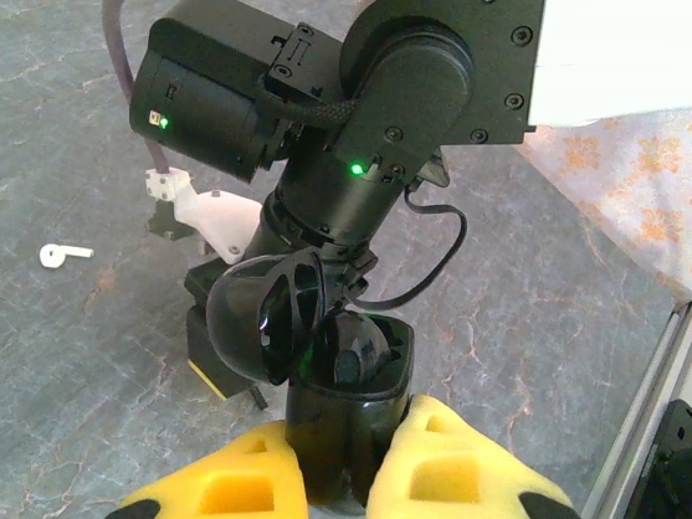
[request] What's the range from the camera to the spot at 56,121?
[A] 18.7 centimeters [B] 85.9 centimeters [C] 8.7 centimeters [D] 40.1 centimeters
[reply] [D] 40.1 centimeters
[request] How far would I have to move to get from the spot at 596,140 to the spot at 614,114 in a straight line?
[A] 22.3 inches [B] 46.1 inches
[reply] [A] 22.3 inches
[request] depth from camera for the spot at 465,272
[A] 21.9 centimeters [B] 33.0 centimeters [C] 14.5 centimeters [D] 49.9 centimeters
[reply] [D] 49.9 centimeters
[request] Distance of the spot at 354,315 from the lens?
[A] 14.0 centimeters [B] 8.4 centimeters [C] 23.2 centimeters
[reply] [B] 8.4 centimeters
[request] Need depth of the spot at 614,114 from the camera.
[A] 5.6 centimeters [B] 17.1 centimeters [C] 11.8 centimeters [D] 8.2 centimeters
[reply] [B] 17.1 centimeters
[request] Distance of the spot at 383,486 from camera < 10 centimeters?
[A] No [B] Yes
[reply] [B] Yes
